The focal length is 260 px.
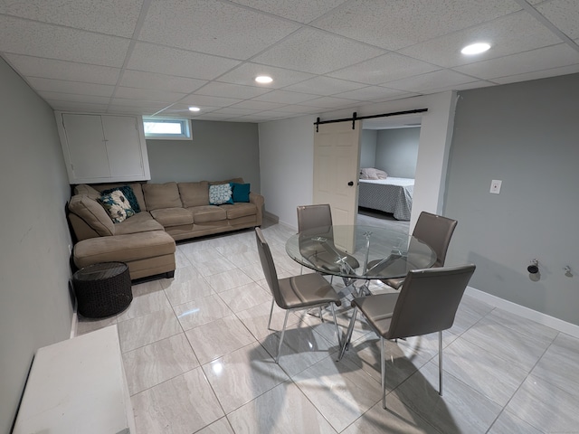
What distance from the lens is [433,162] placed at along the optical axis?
8.93 ft

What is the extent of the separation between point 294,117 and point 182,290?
10.6ft

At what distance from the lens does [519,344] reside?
6.66ft

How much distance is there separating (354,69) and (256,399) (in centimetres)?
222

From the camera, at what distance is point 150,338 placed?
6.89 ft

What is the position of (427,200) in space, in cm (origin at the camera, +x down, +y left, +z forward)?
(-18, -151, 285)

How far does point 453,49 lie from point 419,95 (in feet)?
4.62

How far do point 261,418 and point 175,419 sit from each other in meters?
0.49

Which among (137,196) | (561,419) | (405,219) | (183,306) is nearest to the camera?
(561,419)

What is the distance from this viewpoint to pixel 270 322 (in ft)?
7.43

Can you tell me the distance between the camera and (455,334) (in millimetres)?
2139

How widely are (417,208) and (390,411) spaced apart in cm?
210

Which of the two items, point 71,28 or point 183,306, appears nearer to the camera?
point 71,28

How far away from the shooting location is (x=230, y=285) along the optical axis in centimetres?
293

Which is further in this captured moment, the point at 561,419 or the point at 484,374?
the point at 484,374

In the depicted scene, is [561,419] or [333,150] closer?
[561,419]

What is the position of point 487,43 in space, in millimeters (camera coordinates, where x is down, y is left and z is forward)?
(-895, -1021, 1347)

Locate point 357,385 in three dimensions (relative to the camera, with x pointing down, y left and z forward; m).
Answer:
(1.08, -0.44, 1.67)

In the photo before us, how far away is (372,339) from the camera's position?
2.10 m

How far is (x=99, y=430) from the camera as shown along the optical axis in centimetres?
88

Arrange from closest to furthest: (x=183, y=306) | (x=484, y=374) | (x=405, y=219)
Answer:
(x=484, y=374), (x=183, y=306), (x=405, y=219)

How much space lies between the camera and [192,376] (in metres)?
1.75

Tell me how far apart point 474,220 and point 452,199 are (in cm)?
28
